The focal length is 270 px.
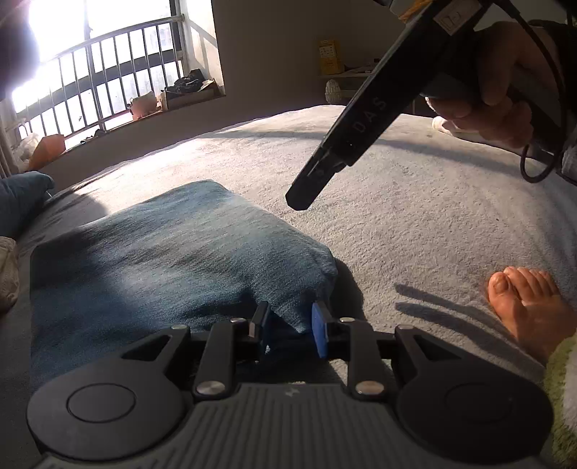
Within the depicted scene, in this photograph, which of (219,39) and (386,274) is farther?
(219,39)

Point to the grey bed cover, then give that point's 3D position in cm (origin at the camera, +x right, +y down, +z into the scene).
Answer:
(415, 217), at (12.9, -3.1, 25.7)

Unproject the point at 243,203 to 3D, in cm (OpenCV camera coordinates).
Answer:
(-4.7, -4.4, 26.7)

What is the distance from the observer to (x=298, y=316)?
0.15 meters

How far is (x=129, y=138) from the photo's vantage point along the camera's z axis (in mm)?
1221

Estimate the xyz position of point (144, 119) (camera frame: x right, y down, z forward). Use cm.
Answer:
(-82.4, -72.3, 123.3)

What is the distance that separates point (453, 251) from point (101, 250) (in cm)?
31.0

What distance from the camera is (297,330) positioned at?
148 mm

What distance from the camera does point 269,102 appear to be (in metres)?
1.56

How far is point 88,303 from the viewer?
14.9 cm

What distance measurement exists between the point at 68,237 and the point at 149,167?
0.49 metres

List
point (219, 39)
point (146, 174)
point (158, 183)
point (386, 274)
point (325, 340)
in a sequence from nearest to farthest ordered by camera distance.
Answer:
point (325, 340) → point (386, 274) → point (158, 183) → point (146, 174) → point (219, 39)

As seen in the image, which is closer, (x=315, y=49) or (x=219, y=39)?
(x=219, y=39)

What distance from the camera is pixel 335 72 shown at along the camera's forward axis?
1.52 m

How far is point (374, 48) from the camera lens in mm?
1542

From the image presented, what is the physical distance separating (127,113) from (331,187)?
2057 millimetres

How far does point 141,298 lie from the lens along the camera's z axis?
157 millimetres

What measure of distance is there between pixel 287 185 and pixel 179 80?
1816mm
